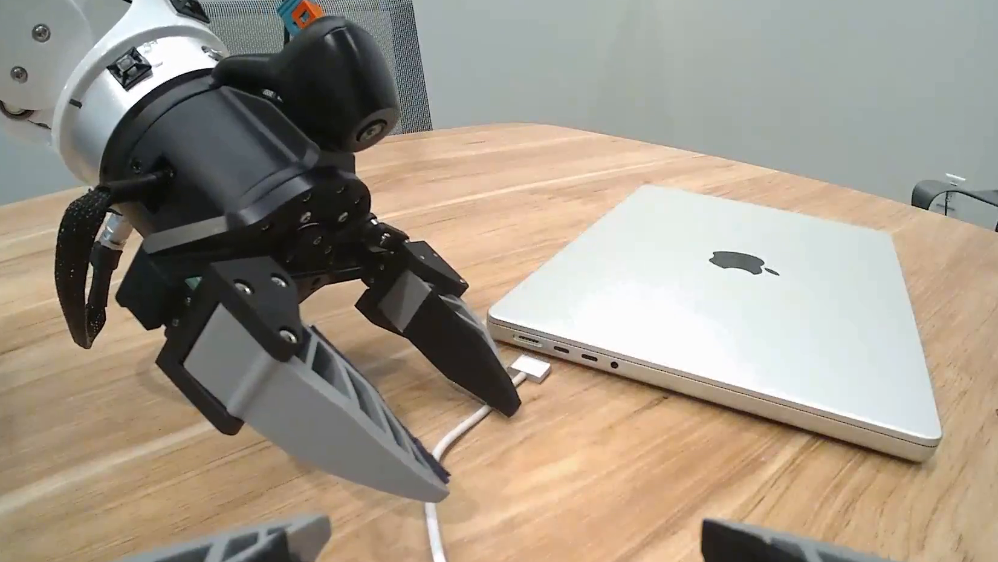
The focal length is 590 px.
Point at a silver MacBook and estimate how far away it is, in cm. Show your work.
Location: (769, 313)
Opposite edges: (563, 250), (923, 353)
Apparent span = √((923 - 563)² + (353 - 250)²) = 374 px
Actual span ≈ 21.8 cm
Depth = focal length · actual span / apparent span = 590 · 21.8 / 374 = 34.4 cm
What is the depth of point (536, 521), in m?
0.208
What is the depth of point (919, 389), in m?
0.260
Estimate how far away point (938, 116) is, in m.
1.846
